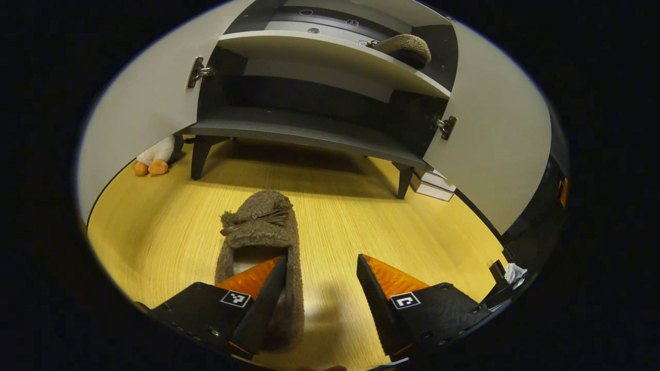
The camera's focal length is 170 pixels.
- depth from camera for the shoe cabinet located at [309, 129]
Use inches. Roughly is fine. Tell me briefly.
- The z-distance from the camera to the shoe cabinet located at [309, 129] is 10 inches.
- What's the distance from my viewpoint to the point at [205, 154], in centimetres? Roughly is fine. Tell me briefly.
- The range from the camera to the point at [205, 154] is 23 centimetres.
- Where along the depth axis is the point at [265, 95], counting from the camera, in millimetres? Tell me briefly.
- Measured from the camera, the point at [265, 95] is 363 millimetres away.
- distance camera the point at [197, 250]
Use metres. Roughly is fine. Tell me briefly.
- The point at [197, 250] lies at roughly 0.14 metres from the camera.
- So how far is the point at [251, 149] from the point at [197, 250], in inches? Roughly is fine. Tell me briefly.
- Measured point to point, the point at [251, 149] and the point at [197, 250] are 12 inches apart.
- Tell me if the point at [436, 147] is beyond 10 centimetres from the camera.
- yes
